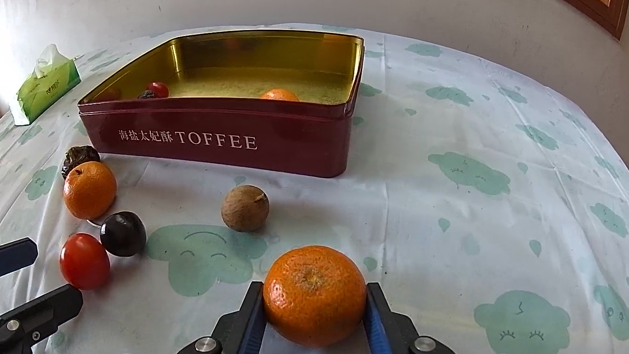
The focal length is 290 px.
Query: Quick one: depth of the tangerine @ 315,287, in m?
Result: Its depth is about 0.100m.
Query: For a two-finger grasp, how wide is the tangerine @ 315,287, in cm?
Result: Approximately 3.9cm.
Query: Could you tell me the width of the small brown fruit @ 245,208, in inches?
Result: The small brown fruit @ 245,208: about 1.0in.
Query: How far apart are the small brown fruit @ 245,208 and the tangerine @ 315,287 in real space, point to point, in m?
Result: Around 0.060m.
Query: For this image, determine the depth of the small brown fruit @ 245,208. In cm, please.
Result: It's roughly 13.9cm from the lens.
